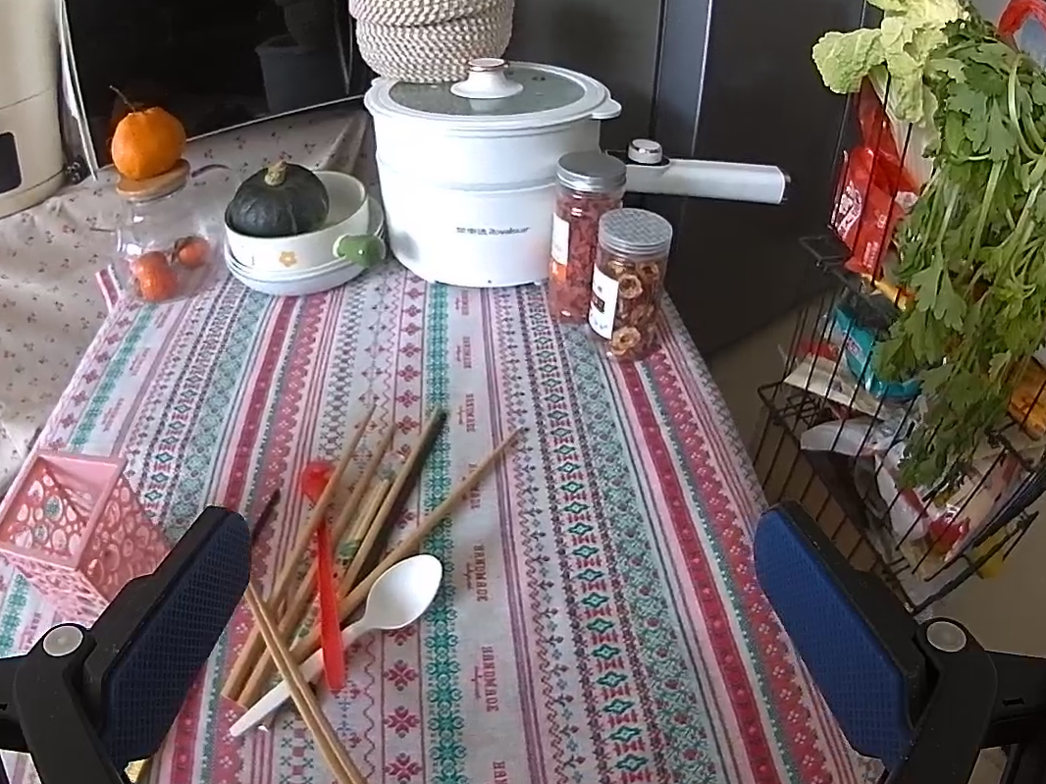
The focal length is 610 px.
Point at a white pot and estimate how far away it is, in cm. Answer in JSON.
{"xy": [465, 158], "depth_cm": 48.1}
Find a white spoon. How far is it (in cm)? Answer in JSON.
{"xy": [400, 597], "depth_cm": 32.2}
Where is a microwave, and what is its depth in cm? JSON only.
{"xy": [226, 25], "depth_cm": 57.3}
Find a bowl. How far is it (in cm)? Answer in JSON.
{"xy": [258, 255], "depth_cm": 52.8}
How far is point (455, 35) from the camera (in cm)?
50.9
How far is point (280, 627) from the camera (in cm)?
30.3
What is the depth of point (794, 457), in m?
0.570
